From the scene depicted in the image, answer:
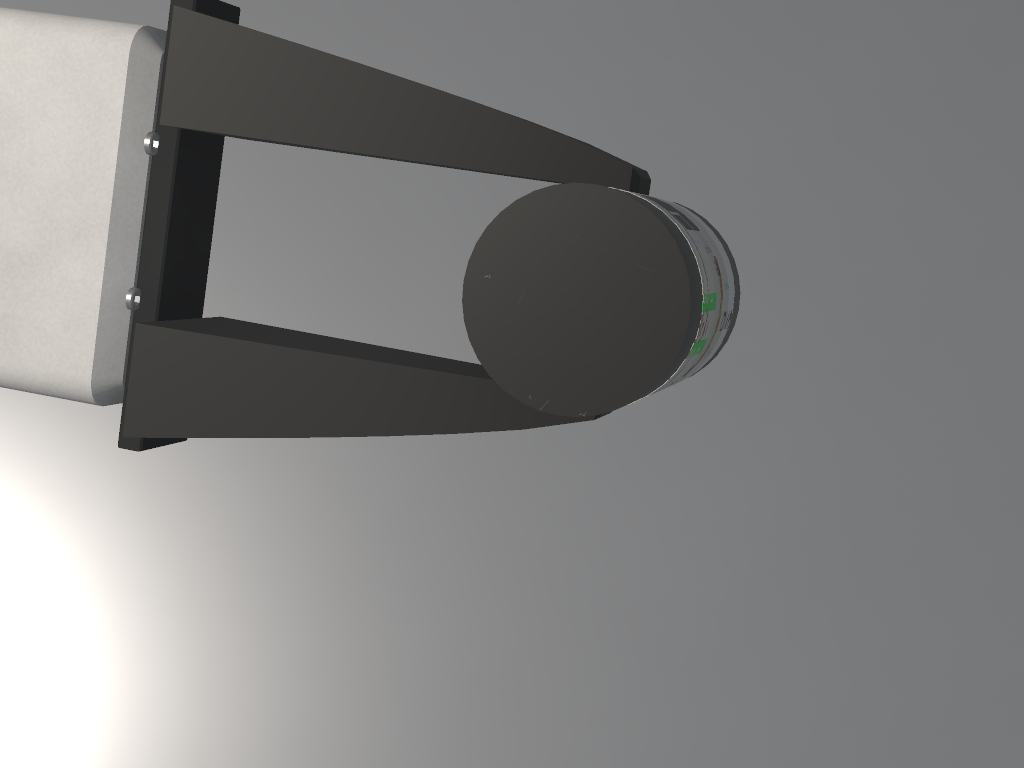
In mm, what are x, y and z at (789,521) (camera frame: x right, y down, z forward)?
(85, 42, 511)

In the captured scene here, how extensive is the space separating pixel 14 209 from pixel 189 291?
1.65 inches

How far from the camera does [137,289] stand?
36.2 centimetres

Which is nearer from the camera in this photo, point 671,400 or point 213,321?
point 213,321

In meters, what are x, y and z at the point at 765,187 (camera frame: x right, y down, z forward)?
(0.083, -0.064, 0.544)

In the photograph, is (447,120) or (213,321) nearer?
(447,120)

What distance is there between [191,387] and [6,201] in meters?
0.060

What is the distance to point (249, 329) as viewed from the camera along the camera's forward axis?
14.76 inches

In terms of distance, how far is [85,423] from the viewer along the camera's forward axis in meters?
0.524

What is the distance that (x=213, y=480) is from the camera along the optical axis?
0.517m

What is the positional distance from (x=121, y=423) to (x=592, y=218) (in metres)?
0.129

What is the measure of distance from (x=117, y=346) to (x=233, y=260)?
179 mm

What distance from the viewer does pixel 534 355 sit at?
0.301m

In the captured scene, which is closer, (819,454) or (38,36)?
(38,36)

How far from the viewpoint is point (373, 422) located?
34.8 cm

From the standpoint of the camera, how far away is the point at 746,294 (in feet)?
1.749

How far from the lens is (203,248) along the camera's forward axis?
380mm

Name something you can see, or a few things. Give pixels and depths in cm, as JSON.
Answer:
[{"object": "bottle", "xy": [597, 297], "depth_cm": 29.7}]
